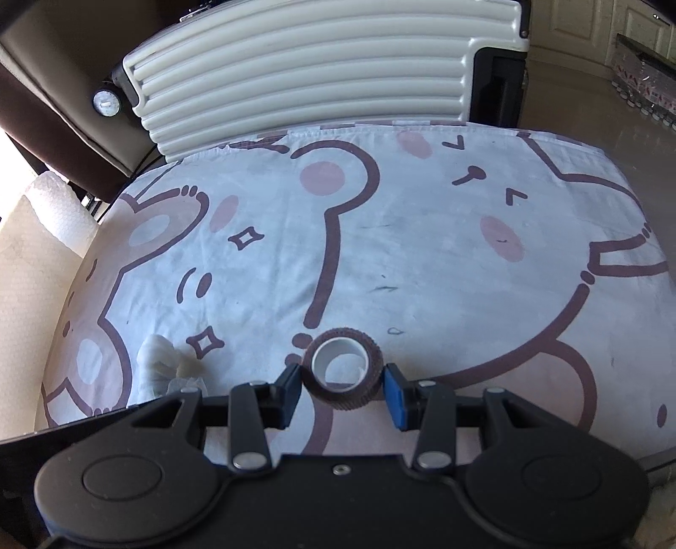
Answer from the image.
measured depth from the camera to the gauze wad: 17.4 cm.
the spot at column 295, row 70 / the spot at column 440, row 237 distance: 23.8 cm.
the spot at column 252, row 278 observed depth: 22.4 cm.
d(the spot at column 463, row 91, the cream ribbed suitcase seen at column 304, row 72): 18.1 cm.
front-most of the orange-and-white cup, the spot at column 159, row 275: Orange-and-white cup not found.
